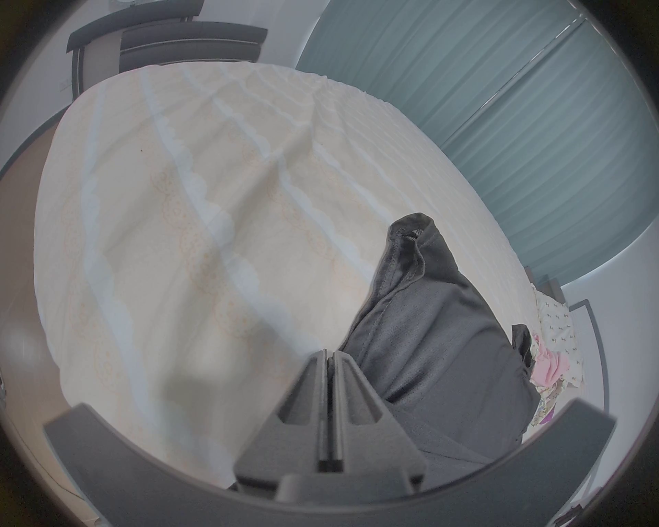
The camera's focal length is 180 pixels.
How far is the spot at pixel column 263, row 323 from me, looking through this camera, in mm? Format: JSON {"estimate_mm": 91}
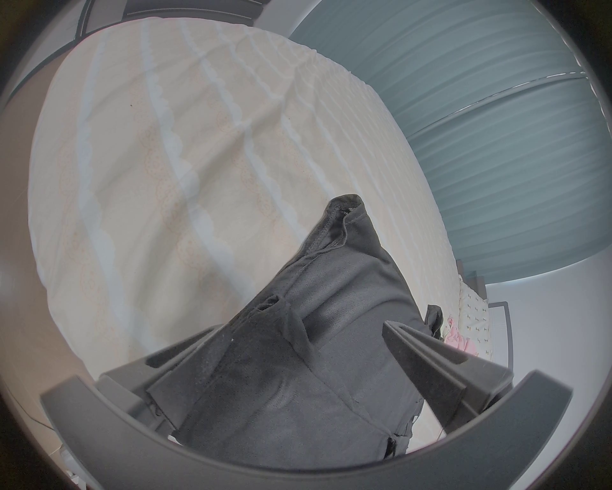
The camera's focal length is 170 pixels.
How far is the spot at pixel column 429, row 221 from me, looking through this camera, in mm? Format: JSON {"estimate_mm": 602}
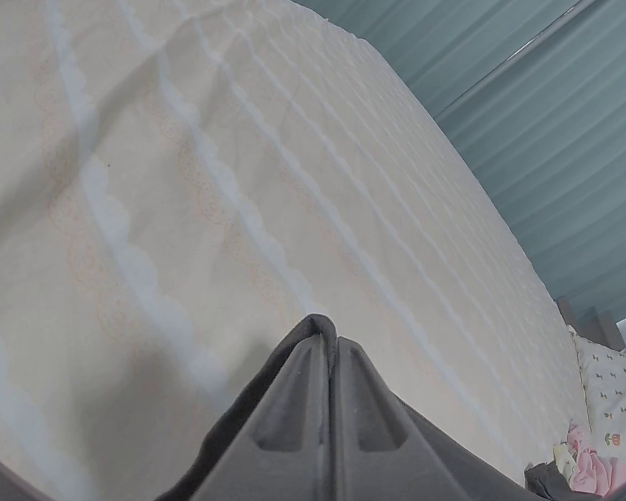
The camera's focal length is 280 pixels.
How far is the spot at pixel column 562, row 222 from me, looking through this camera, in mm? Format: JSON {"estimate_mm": 1127}
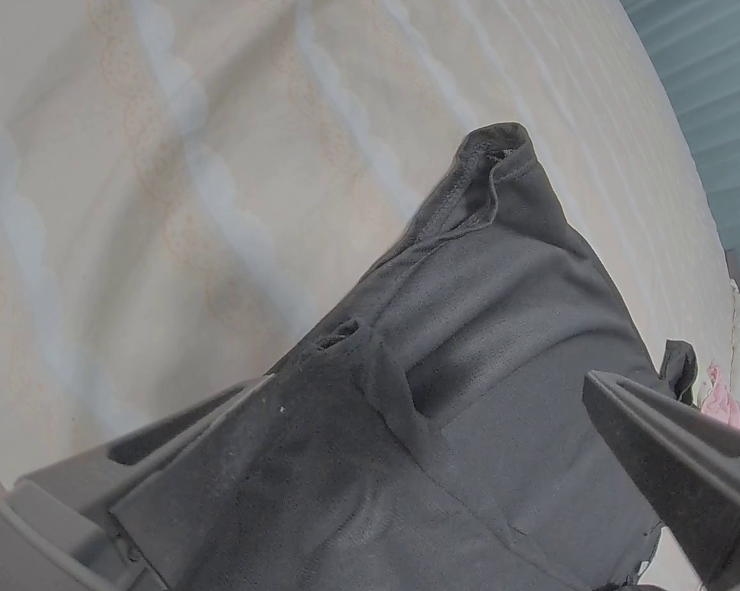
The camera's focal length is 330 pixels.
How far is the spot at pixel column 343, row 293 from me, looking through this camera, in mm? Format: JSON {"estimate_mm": 147}
